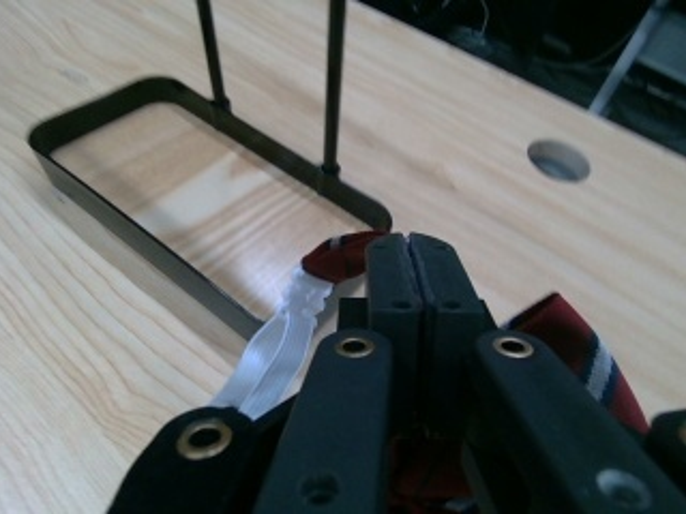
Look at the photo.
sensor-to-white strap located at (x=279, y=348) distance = 211 millimeters.
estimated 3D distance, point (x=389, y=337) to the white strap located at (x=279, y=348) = 137 millimeters.
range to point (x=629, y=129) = 1601 millimeters.
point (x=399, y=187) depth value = 313 millimeters.
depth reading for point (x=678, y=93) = 1699 millimeters.
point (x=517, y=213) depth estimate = 309 millimeters.
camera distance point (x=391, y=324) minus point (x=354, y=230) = -192 millimeters.
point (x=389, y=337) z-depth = 82 millimeters.
